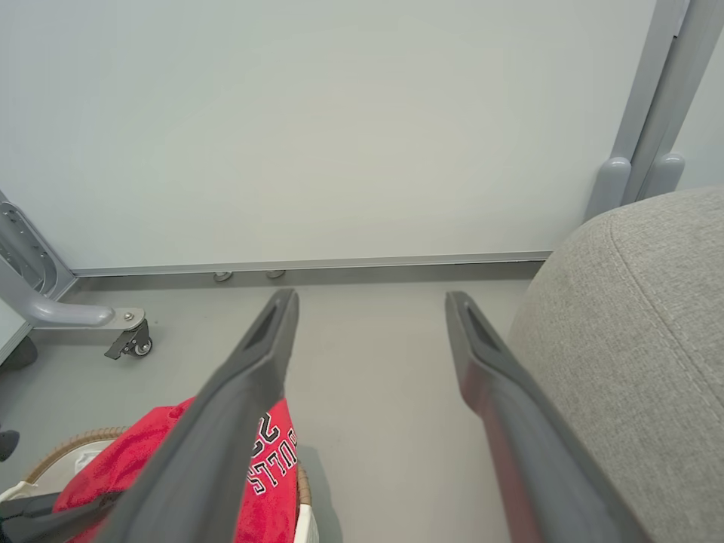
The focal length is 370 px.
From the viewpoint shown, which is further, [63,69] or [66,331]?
[66,331]

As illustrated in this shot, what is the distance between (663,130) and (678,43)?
0.099 meters

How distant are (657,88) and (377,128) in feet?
1.091

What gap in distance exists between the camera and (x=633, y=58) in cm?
39.9

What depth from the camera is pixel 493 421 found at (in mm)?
75

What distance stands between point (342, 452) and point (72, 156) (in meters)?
0.575

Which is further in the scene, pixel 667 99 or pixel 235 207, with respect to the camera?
pixel 235 207

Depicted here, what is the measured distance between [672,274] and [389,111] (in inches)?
13.97

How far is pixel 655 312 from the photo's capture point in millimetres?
191

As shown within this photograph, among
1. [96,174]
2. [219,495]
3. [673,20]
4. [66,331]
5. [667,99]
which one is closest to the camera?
[219,495]

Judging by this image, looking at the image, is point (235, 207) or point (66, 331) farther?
point (66, 331)

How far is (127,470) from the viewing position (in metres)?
0.267

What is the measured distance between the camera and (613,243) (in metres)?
0.238

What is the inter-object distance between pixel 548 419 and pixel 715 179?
2.034 feet

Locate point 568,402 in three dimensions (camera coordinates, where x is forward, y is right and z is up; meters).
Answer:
(0.222, 0.124, -0.079)

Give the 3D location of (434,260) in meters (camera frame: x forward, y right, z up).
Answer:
(0.612, 0.120, 0.017)

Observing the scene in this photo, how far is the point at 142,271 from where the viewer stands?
27.21 inches

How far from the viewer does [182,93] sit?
1.513 feet

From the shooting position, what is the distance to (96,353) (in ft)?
2.110

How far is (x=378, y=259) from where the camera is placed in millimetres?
623

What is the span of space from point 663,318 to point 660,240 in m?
0.057

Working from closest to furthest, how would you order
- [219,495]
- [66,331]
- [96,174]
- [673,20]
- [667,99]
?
[219,495] < [673,20] < [667,99] < [96,174] < [66,331]

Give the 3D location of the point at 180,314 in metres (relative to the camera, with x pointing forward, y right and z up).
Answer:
(0.687, -0.340, -0.082)
